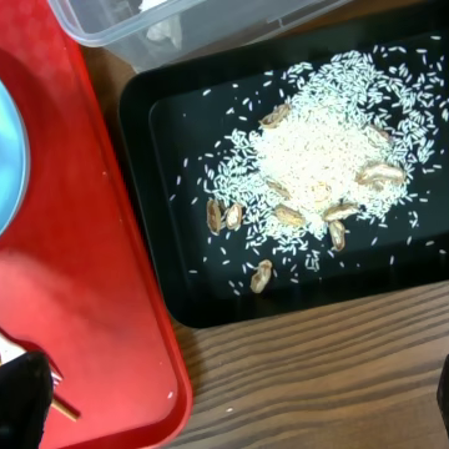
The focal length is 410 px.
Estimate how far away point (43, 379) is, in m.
0.091
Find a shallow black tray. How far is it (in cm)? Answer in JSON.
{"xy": [175, 120], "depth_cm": 31.7}
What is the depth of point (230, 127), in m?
0.314
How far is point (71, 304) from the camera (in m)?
0.339
